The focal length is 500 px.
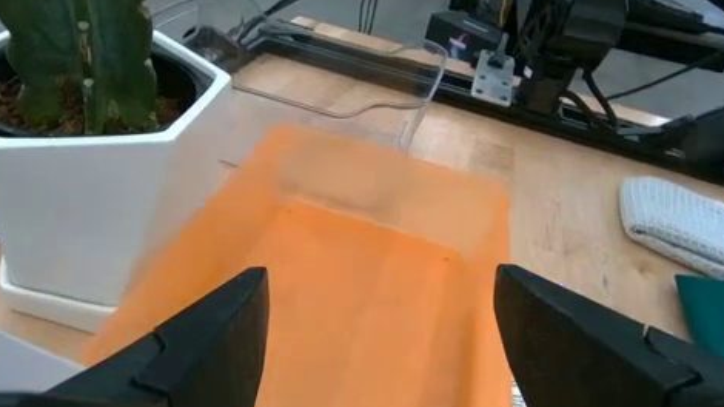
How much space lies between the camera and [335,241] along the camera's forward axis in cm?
39.1

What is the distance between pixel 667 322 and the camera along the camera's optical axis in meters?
0.392

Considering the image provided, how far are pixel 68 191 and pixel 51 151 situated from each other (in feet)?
0.078

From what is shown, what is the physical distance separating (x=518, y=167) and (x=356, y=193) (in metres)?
0.214

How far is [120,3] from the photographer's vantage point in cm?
21.6

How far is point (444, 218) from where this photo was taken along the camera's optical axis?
399 mm

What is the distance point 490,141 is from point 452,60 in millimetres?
211

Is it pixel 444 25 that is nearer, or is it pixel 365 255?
pixel 365 255

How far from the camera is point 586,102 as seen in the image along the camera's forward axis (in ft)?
2.208

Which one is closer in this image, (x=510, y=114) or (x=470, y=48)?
(x=510, y=114)

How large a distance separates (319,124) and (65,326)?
0.728 feet

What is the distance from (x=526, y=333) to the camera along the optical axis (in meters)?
0.094

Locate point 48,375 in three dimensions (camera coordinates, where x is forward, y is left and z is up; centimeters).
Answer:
(20.1, 13.1, -7.2)

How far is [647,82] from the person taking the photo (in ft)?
2.888

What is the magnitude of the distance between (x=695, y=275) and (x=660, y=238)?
0.040m

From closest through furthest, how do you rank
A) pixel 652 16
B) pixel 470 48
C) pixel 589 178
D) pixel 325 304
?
1. pixel 325 304
2. pixel 589 178
3. pixel 652 16
4. pixel 470 48

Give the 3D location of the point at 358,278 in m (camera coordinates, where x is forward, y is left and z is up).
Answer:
(0.364, 0.003, -0.054)

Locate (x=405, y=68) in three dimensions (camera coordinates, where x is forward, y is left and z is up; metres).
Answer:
(0.672, -0.058, 0.181)

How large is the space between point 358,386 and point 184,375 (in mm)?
251

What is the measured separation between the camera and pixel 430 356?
32.2cm

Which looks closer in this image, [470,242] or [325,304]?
[325,304]

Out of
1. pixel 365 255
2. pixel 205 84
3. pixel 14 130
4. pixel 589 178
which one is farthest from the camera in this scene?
pixel 589 178

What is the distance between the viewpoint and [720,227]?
48.0 cm
